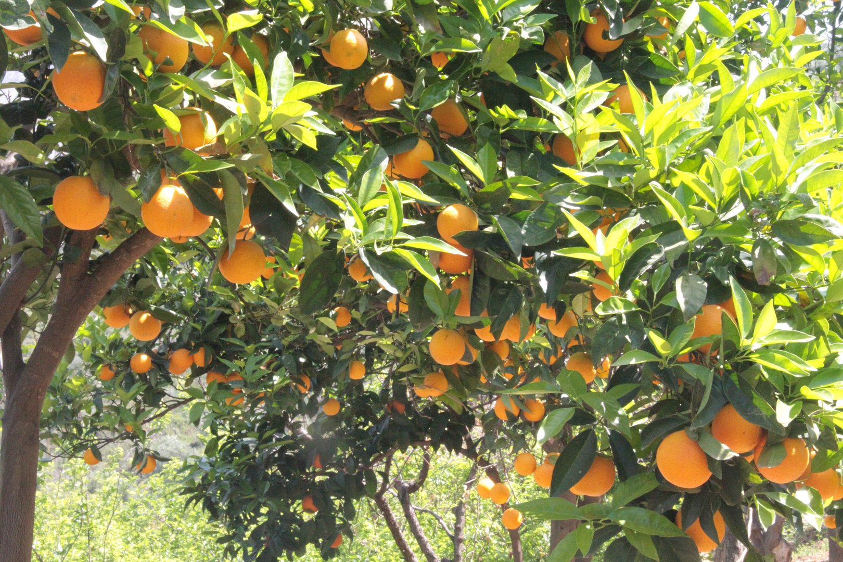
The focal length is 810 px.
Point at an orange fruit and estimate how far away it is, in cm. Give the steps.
Pixel: (80, 81)
Edges: (76, 110), (85, 52)
Apparent span = √((85 − 76)² + (110 − 52)²) = 59 px
True span ≈ 8.0 cm
Distance from the camera = focal length × true span ÷ apparent span = 810 × 8.0 ÷ 59 = 109.8 cm
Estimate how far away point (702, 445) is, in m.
1.127
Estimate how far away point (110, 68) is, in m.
1.126
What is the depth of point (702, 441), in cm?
113.1
